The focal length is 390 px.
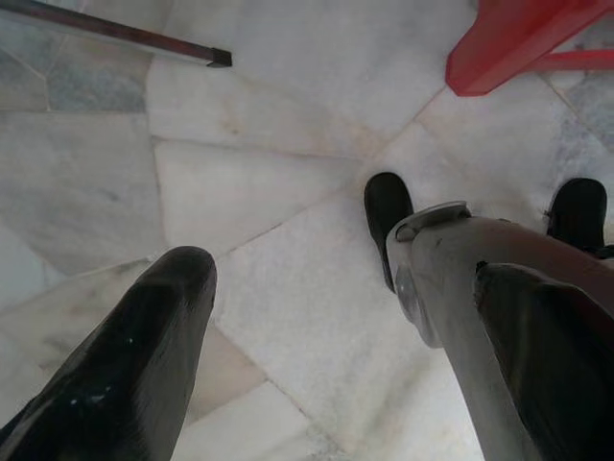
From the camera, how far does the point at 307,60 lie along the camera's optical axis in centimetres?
59.5

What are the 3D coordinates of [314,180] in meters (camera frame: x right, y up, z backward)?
(0.007, 0.076, -0.619)

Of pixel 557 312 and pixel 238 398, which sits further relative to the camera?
pixel 238 398

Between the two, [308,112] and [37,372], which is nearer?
[308,112]

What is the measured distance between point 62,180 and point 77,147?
6.2 cm

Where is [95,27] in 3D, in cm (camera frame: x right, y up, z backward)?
(-24.4, 22.8, -44.0)

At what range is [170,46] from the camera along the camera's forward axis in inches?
20.44

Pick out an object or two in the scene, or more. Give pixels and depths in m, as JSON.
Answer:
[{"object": "white marble floor", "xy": [277, 240], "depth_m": 0.635}]

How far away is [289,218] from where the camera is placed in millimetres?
629

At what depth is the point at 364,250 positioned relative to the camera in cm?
62.6

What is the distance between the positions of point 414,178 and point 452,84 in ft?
0.482

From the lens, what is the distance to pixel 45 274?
67.4cm

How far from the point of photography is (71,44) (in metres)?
0.615

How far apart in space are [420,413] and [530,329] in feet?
2.147

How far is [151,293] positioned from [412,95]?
1.949 feet

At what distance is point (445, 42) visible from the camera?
57.9 cm

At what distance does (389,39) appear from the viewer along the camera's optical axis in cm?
58.4

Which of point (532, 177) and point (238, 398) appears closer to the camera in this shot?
point (532, 177)
